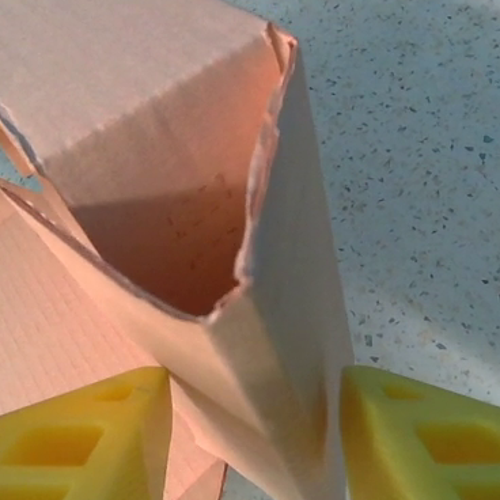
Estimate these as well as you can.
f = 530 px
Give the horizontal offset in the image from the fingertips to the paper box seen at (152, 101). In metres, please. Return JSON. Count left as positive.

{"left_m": 0.016}

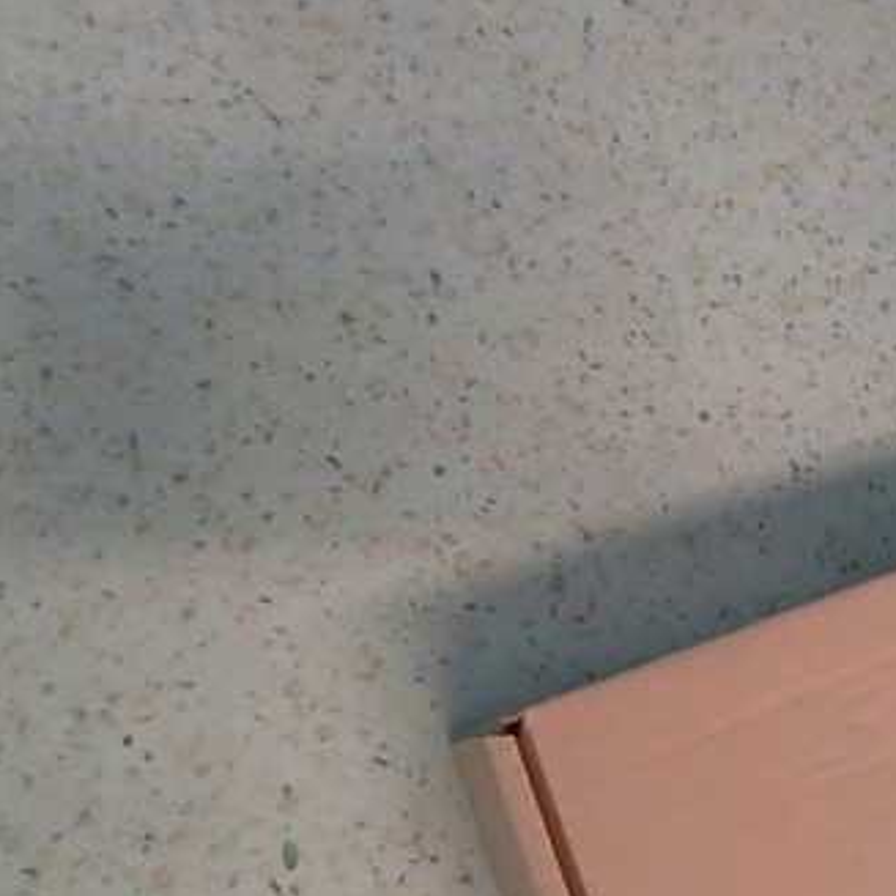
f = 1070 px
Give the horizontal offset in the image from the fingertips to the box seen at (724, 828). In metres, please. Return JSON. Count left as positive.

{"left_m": -0.054}

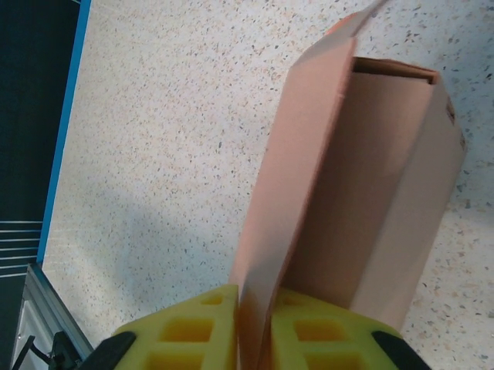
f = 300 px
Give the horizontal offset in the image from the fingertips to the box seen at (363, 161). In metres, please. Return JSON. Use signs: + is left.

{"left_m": -0.031}

